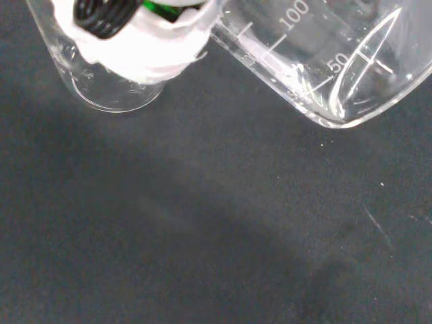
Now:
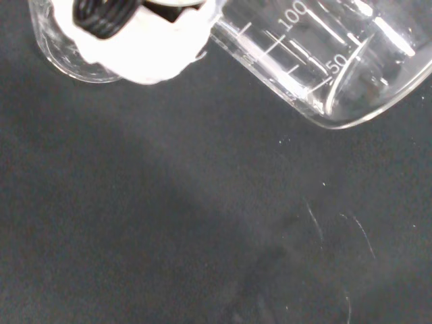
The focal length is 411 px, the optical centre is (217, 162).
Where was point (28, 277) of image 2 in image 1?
[66, 311]
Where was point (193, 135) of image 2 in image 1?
[224, 149]
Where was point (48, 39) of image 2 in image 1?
[67, 72]
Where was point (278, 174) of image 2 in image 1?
[324, 179]
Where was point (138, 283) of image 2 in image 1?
[181, 310]
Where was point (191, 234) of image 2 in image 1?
[233, 253]
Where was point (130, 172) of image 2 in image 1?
[162, 194]
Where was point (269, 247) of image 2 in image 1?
[326, 260]
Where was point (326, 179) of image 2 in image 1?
[384, 179]
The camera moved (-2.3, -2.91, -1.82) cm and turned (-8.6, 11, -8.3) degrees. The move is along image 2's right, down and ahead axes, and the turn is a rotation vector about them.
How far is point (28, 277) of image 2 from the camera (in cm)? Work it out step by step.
Match in image 1: (66, 311)
Lens distortion: small
Without the rotation = (66, 311) rotated by (8.6, -11, 8.3) degrees = (-41, 225)
Shift in x = -41 - 28 = -69 px
Pixels from centre = -41 - 217 = -258 px
Depth = (focal length * move right - pixels from centre * move ahead) / shift = (411 * (-2.3) - (-258) * (-1.82)) / (-69) = (-945.3 - 469.56) / (-69) = -1414.86 / (-69) = 20.5 cm
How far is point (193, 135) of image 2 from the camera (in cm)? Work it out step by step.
Match in image 1: (224, 149)
Lens distortion: small
Without the rotation = (224, 149) rotated by (8.6, -11, 8.3) degrees = (150, 81)
Shift in y = 81 - 135 = -54 px
Pixels from centre = 81 - 162 = -81 px
Depth = (focal length * move down - pixels from centre * move ahead) / shift = (411 * (-2.91) - (-81) * (-1.82)) / (-54) = (-1196.01 - 147.42) / (-54) = -1343.43 / (-54) = 24.9 cm
